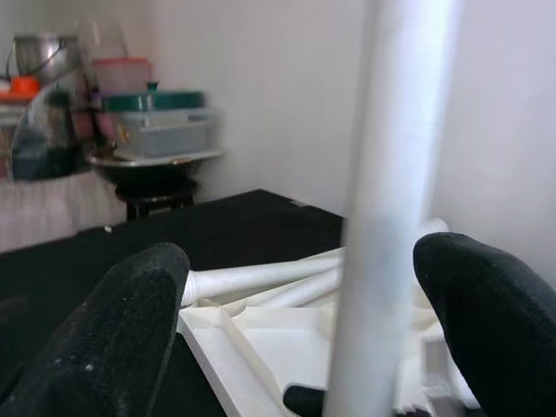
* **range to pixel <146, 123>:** 918 mm
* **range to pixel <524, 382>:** 64 mm
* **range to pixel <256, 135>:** 908 mm
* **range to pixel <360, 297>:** 117 mm
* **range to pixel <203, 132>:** 1005 mm
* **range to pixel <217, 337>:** 435 mm
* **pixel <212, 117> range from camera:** 1001 mm
